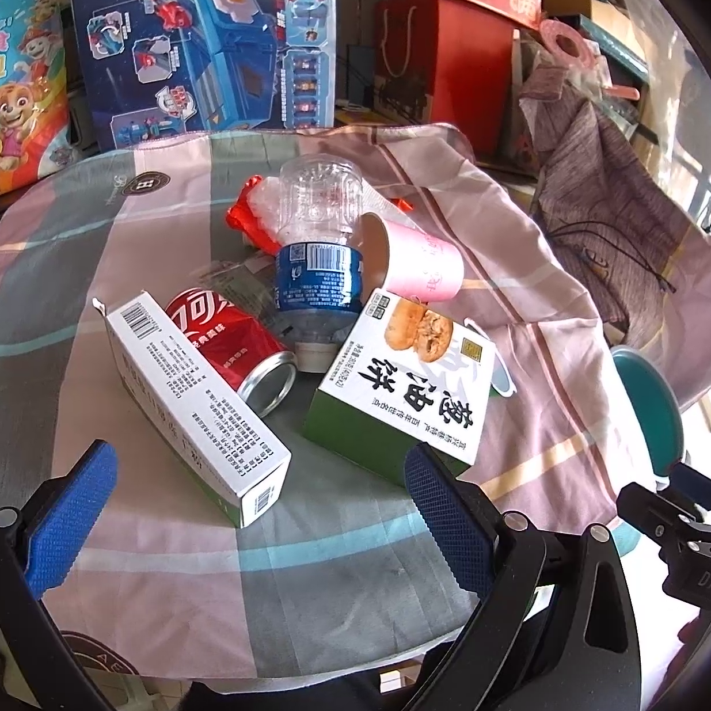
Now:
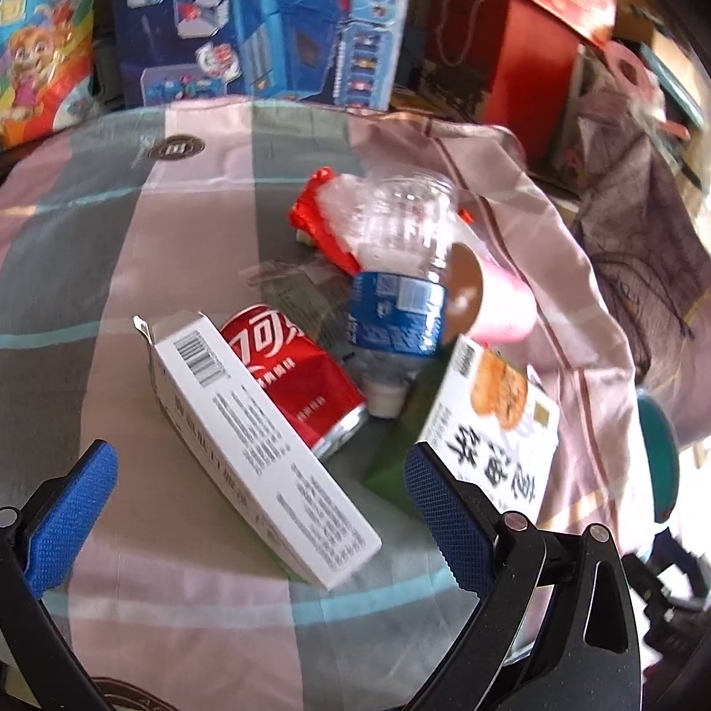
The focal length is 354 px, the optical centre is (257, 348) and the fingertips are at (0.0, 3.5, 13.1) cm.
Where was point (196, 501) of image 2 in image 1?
[150, 459]
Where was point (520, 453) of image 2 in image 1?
[447, 382]
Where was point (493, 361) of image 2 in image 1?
[411, 307]
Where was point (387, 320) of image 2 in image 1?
[300, 281]
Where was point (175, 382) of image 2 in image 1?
[121, 341]
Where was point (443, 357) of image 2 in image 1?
[361, 310]
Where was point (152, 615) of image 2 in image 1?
[106, 562]
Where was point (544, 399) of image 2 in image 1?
[475, 337]
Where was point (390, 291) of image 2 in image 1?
[300, 257]
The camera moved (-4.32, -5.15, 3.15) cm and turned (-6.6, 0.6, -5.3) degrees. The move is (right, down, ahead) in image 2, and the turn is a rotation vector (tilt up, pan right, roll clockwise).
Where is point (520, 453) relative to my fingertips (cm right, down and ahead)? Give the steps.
In image 1: (447, 382)
Lens distortion: too large to triangulate
Depth ≈ 15.4 cm
Right of the camera ≈ 14.9 cm
Down from the camera ≈ 6.0 cm
From the fingertips = (right, down, depth) − fingertips = (14.9, 6.0, 15.4) − (0.0, 3.5, 13.1) = (14.9, 2.5, 2.3) cm
Between the fingers? no
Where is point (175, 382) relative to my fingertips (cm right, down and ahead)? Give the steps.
In image 1: (121, 341)
Lens distortion: small
Without the rotation = (121, 341) rotated by (6.6, -0.6, 5.3) degrees = (118, 287)
Shift in y = 287 − 382 = -95 px
Pixels from centre = 287 − 348 = -61 px
Depth = (focal length × move down − pixels from centre × move ahead) ÷ shift = (354 × (-5.15) − (-61) × 3.15) ÷ (-95) = (-1823.1 − (-192.15)) ÷ (-95) = -1630.95 ÷ (-95) = 17.2 cm
Right of the camera = (x − centre x) × depth ÷ focal length = (175 − 257) × 17.2 ÷ 354 = -4.0 cm
Down from the camera = (y − centre y) × depth ÷ focal length = (382 − 348) × 17.2 ÷ 354 = 1.7 cm
From the fingertips = (right, down, depth) − fingertips = (-4.0, 1.7, 17.2) − (0.0, 3.5, 13.1) = (-4.0, -1.8, 4.1) cm
Between the fingers? no
